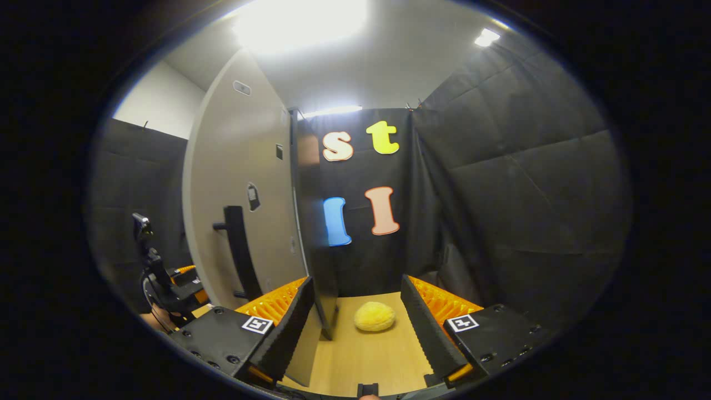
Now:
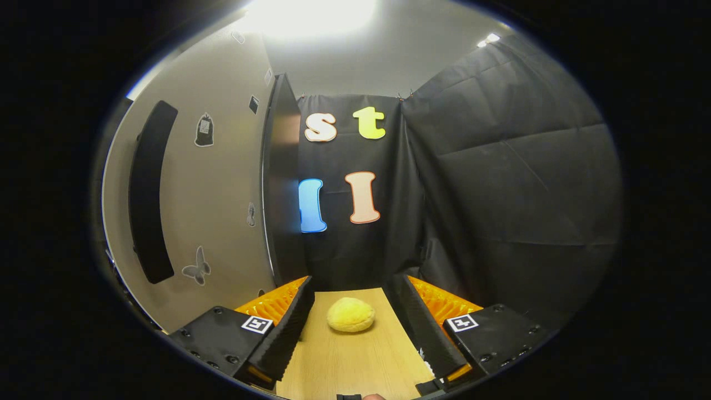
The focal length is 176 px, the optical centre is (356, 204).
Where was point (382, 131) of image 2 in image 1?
[395, 145]
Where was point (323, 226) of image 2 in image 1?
[348, 240]
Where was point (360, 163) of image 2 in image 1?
[377, 178]
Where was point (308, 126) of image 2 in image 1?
[325, 147]
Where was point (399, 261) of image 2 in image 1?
[419, 267]
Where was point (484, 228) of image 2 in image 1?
[491, 237]
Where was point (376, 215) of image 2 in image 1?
[396, 227]
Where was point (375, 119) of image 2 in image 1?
[387, 133]
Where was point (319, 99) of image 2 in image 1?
[332, 118]
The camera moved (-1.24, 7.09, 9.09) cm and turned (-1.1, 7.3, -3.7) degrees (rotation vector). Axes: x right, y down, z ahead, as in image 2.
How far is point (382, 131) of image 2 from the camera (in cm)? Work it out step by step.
Same point in image 1: (395, 145)
Lens distortion: too large to triangulate
Estimated depth ≈ 101.5 cm
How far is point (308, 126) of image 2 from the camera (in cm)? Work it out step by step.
Same point in image 1: (325, 147)
Lens distortion: too large to triangulate
Estimated depth ≈ 93.7 cm
